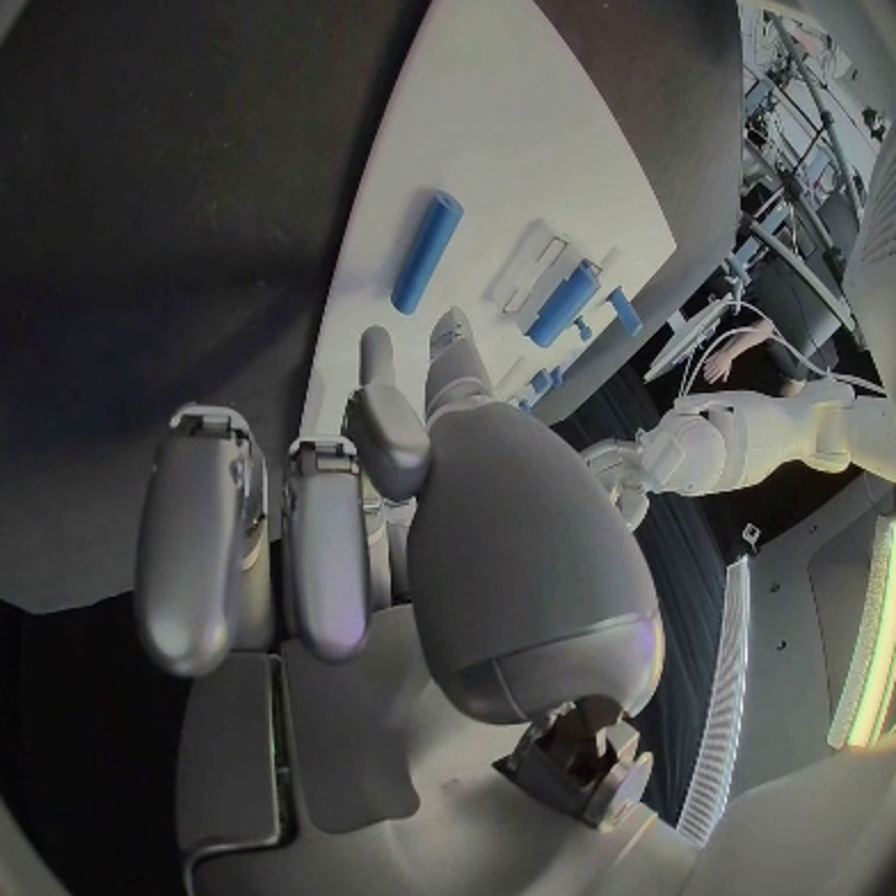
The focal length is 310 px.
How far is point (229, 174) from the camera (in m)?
0.076
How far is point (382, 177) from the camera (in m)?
0.104
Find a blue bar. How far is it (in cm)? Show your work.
Location: (440, 222)
Edges: (400, 309), (451, 197)
Size in pixels = √((451 − 400)² + (309 − 197)²) = 123 px
True size ≈ 4.9 cm
Distance = focal length × true size ÷ size in pixels = 310 × 4.9 ÷ 123 = 12.3 cm
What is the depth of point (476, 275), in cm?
17.8
